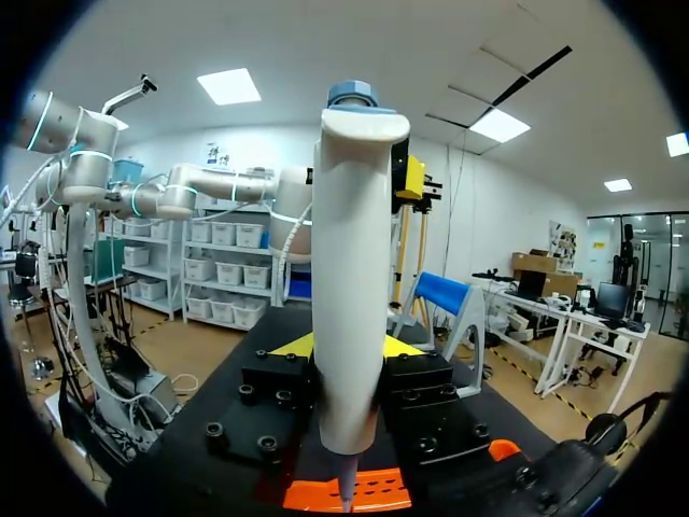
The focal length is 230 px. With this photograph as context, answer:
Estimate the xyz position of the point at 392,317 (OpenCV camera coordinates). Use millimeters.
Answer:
(174, 261, 879)

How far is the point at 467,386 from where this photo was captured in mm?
448

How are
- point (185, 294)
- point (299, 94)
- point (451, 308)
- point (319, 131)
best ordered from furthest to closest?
point (319, 131)
point (185, 294)
point (299, 94)
point (451, 308)

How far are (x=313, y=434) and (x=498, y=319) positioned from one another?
3048 millimetres

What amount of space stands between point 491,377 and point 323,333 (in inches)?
90.92

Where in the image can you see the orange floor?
(371, 490)

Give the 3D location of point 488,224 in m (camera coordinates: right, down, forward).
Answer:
(2.046, -0.410, 2.885)

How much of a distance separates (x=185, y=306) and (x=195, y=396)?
2.432m

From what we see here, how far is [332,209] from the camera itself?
62 mm

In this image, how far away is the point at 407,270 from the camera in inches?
108.44

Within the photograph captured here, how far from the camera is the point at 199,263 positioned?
206.7 centimetres

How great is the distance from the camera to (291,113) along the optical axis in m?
2.374

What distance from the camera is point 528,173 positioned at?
2.920 m

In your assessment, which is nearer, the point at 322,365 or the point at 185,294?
the point at 322,365

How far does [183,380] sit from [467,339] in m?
2.881

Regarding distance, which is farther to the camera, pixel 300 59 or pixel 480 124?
pixel 480 124

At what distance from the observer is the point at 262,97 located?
1965 mm

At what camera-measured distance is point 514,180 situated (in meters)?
2.899

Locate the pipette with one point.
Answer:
[350,270]
